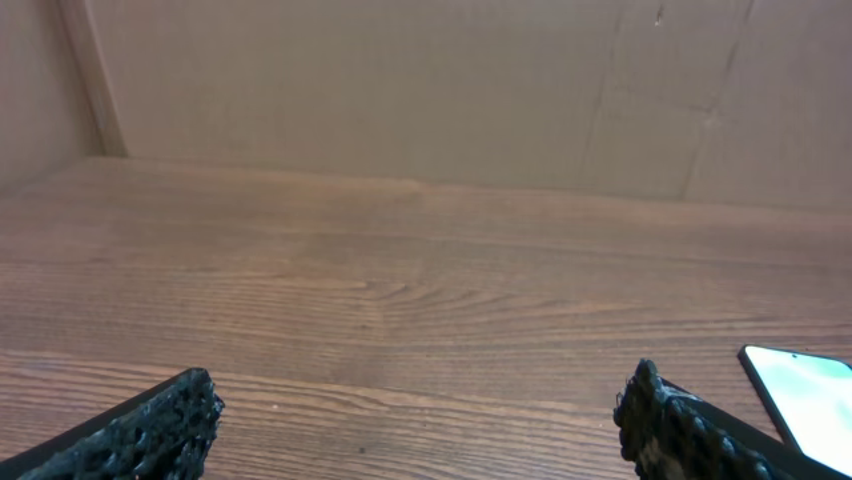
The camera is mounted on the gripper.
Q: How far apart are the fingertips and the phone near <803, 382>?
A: 356 millimetres
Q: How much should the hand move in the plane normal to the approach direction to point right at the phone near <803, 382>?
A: right 274 millimetres; down 157 millimetres
